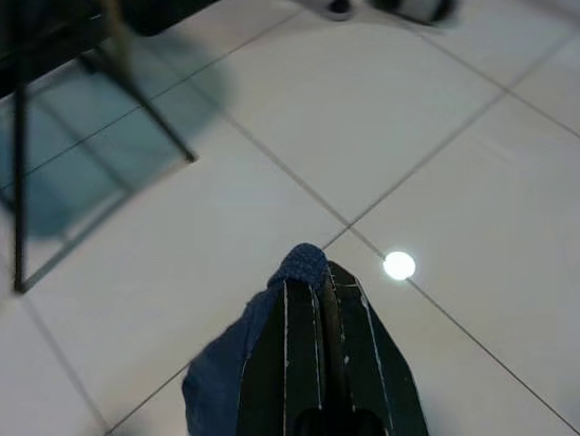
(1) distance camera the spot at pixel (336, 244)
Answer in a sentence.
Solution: The spot at pixel (336, 244) sits about 87.3 centimetres away.
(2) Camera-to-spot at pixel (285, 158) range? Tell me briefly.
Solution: About 95.7 centimetres.
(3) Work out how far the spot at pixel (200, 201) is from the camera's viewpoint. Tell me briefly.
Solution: 90.6 centimetres or so.
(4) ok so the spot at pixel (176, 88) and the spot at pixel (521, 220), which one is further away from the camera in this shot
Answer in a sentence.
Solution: I think the spot at pixel (176, 88).
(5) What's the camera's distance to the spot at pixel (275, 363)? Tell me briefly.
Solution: 7.0 centimetres from the camera.
